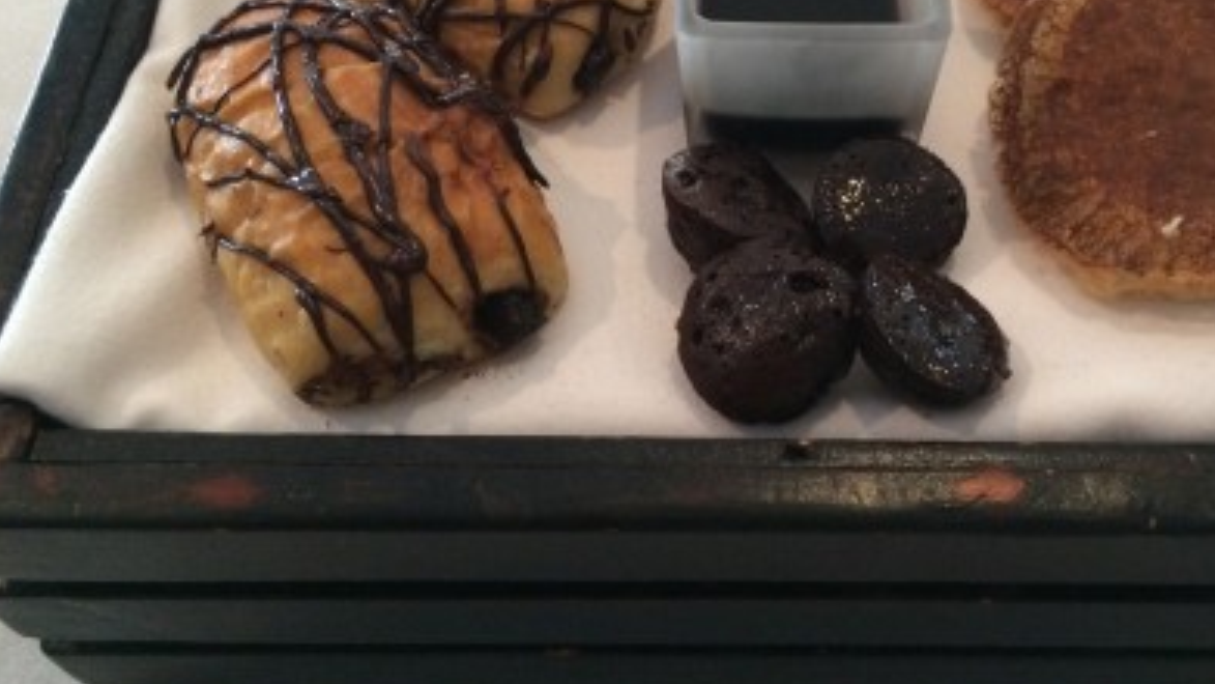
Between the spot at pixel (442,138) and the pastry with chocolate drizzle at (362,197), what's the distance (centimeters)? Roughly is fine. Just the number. 2
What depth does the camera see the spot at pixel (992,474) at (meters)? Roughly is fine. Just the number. 0.39
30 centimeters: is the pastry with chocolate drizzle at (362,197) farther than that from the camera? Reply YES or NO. YES
